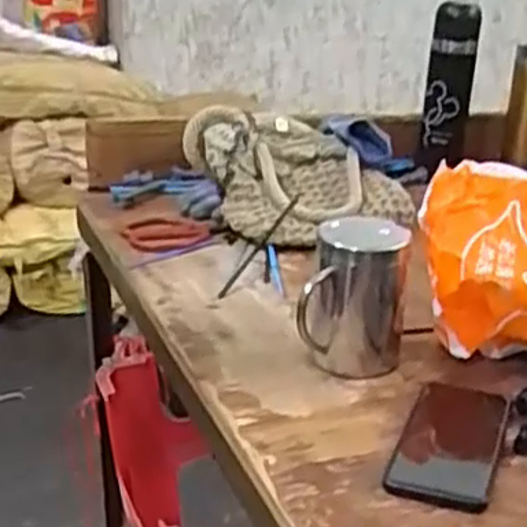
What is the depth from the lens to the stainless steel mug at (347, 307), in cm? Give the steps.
Edges: (362, 215), (343, 378)
Physical span parallel to the image plane ≈ 14.1 cm
Span in the image = sqrt((362 - 343)^2 + (378 - 215)^2) = 164 px
Focal length ≈ 910 px
Distance from the camera = focal length * physical span / span in the image = 910 * 14.1 / 164 = 78.2 cm
